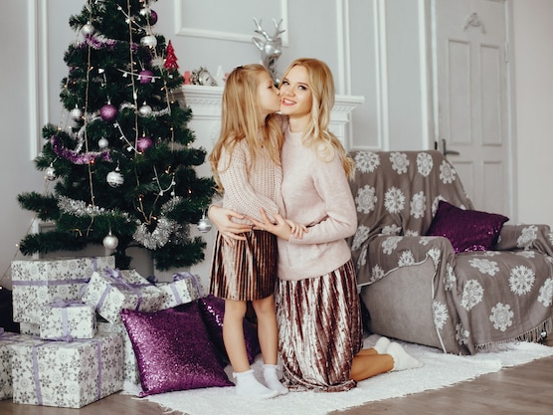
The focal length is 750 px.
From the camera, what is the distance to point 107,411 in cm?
250

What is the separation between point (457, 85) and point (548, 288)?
89.8 inches

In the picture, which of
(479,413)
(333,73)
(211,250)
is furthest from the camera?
(333,73)

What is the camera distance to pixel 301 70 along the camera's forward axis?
8.54 feet

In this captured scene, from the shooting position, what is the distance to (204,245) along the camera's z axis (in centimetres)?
333

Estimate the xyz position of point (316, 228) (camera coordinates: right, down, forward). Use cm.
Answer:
(14, 7, 254)

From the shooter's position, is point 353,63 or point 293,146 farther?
point 353,63

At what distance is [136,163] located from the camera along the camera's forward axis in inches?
121

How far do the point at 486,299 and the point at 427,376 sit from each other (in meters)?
0.59

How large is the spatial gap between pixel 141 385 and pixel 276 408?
23.1 inches

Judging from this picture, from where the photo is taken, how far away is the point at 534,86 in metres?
5.88

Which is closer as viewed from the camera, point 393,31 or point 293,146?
point 293,146

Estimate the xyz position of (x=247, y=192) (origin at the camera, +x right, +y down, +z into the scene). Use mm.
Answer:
(-99, -50, 2529)

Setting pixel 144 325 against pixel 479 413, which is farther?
pixel 144 325

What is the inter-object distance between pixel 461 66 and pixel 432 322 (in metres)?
2.68

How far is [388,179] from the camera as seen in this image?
12.6ft

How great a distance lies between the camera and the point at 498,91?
5.57m

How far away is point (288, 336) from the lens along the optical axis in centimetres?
268

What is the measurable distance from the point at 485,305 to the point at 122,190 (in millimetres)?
1618

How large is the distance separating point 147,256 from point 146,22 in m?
1.15

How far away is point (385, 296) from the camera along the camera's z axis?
343cm

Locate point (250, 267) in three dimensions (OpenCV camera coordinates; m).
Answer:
(-0.09, 0.20, 2.55)

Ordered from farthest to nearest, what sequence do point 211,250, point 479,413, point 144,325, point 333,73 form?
point 333,73 > point 211,250 > point 144,325 > point 479,413
